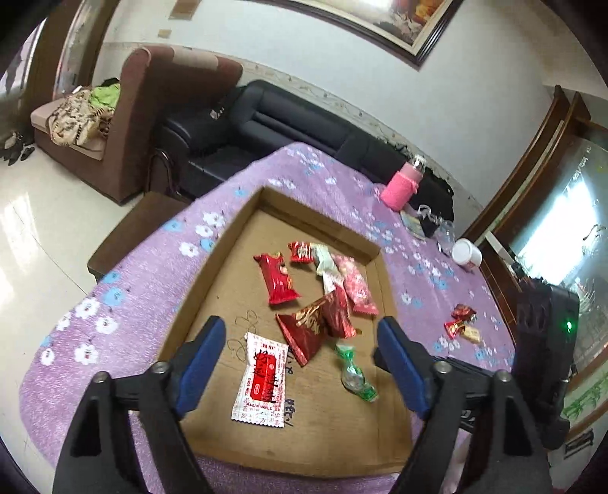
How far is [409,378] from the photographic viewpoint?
0.074 m

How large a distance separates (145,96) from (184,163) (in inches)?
17.44

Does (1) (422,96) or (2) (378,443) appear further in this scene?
(1) (422,96)

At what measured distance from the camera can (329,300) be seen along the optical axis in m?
0.215

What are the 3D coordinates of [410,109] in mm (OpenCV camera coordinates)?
(831, -1117, 1388)

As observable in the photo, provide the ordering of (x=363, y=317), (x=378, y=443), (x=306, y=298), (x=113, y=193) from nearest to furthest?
(x=378, y=443) < (x=306, y=298) < (x=363, y=317) < (x=113, y=193)

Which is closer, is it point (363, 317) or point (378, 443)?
point (378, 443)

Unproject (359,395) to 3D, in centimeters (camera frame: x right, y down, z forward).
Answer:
(5.6, 13.6, 19.4)

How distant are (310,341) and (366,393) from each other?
0.080 metres

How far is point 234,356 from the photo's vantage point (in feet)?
0.558

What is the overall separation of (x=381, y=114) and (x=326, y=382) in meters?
1.834

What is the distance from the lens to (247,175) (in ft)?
1.259

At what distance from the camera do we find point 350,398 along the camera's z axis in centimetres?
18.8

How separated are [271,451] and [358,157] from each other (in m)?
1.585

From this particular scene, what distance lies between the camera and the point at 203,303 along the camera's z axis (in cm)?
18.9

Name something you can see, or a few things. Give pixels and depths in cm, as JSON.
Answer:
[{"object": "pink-sleeved bottle", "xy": [401, 186], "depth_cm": 63.2}, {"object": "shallow cardboard tray", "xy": [235, 224], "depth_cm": 24.0}, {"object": "white jar", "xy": [466, 253], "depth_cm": 62.8}, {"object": "white-and-red sachet", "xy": [262, 382], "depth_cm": 15.4}, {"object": "green-wrapped candy", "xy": [353, 374], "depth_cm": 19.1}]

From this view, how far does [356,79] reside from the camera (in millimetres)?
1336

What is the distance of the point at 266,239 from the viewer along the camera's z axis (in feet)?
0.950
